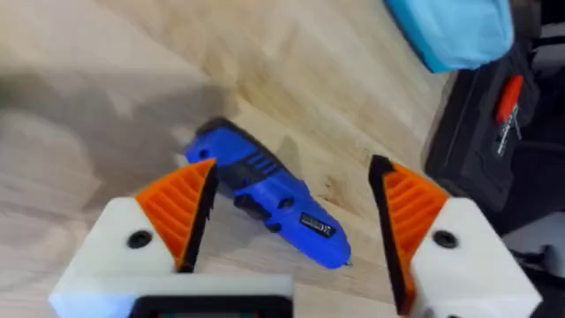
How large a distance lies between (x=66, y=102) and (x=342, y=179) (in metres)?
0.27

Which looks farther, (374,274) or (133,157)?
(374,274)

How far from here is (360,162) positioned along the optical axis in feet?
1.26

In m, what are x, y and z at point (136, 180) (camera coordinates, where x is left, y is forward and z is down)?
(0.109, 0.235, 0.019)

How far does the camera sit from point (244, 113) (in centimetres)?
28.1

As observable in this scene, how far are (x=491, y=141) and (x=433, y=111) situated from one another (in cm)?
8.5

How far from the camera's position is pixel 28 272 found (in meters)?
0.20

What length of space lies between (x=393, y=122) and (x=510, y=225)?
4.849 feet

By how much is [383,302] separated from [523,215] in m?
1.36

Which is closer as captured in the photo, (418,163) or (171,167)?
(171,167)

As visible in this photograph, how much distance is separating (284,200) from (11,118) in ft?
0.62

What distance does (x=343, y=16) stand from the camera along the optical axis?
33.4 cm

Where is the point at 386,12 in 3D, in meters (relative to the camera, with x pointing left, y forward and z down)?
(-0.115, 0.373, -0.164)

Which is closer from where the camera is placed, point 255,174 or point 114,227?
point 114,227

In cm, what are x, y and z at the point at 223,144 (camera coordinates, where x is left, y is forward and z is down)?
(4.5, 23.3, -0.7)

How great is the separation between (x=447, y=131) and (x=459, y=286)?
0.39 metres

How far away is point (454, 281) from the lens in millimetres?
123

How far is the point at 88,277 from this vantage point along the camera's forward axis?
4.96 inches

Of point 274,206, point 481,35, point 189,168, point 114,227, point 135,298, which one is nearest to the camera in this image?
point 135,298

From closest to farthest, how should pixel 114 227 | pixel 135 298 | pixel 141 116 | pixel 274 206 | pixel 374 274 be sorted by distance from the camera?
pixel 135 298
pixel 114 227
pixel 141 116
pixel 274 206
pixel 374 274

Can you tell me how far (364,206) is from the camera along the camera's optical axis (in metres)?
0.40

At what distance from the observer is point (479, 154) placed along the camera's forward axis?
0.43m

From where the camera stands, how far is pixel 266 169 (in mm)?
257
